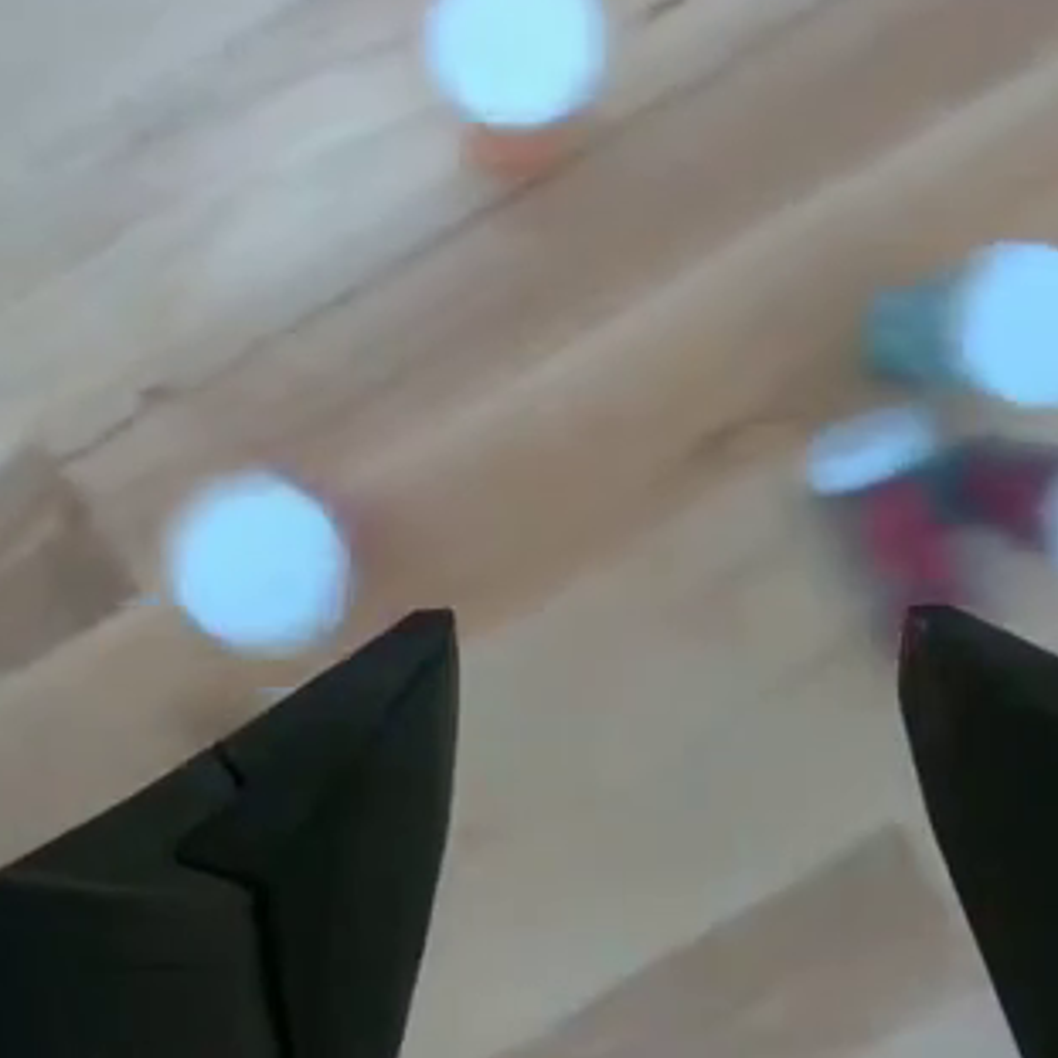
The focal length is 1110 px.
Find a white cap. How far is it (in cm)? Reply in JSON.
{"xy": [518, 11], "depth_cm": 16.6}
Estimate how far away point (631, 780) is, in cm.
24.5
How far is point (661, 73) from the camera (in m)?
0.23
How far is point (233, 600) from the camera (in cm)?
17.2
